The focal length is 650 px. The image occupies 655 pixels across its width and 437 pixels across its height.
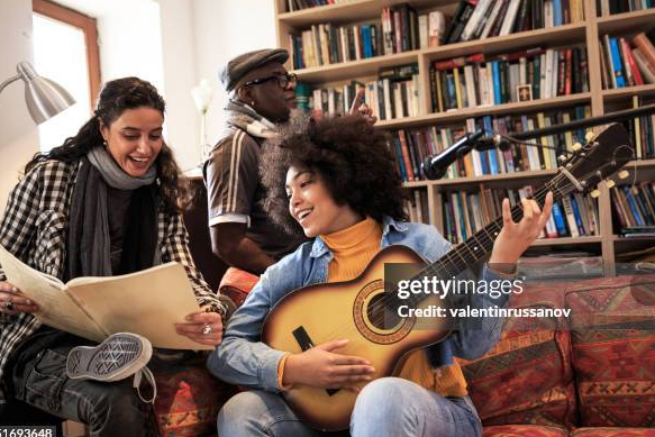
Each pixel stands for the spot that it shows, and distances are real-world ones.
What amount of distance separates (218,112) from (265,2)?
2.31 ft

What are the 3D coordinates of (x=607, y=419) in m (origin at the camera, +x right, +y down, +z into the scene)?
(0.67, 0.48, 1.55)

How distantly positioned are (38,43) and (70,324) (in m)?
2.34

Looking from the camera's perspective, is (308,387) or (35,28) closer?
(308,387)

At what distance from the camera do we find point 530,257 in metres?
3.05

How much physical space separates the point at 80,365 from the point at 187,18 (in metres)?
2.98

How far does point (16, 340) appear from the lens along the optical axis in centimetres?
154

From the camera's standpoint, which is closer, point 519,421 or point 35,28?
point 519,421

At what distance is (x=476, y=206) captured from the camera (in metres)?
3.26

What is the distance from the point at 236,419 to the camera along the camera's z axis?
135 cm

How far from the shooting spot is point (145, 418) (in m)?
1.38

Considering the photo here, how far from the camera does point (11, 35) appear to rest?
2705mm

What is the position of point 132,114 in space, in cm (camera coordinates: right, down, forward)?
(-51, -27, 169)

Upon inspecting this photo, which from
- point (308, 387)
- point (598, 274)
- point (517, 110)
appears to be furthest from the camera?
point (517, 110)

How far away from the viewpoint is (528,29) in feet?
10.3

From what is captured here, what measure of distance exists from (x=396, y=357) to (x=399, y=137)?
2.21 m

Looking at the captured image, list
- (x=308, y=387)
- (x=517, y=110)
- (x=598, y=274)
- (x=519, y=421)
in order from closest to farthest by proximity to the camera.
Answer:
1. (x=308, y=387)
2. (x=519, y=421)
3. (x=598, y=274)
4. (x=517, y=110)

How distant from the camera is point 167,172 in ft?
5.81

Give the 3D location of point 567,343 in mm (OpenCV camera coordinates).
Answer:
(600, 311, 1625)

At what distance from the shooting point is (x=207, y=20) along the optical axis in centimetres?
397

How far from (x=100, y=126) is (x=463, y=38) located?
2.04 meters

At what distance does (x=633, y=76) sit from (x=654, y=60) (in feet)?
0.36

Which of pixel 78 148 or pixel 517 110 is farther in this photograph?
pixel 517 110
